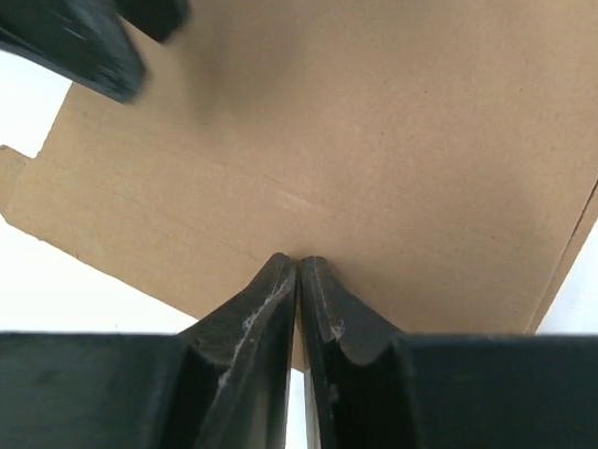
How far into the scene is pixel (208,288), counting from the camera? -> Approximately 18.4 cm.
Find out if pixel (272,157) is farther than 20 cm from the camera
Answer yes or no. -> No.
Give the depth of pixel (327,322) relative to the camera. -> Estimated at 8.6 cm.
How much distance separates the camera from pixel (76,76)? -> Roughly 11.8 cm from the viewpoint.
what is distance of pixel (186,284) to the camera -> Around 18.7 cm.
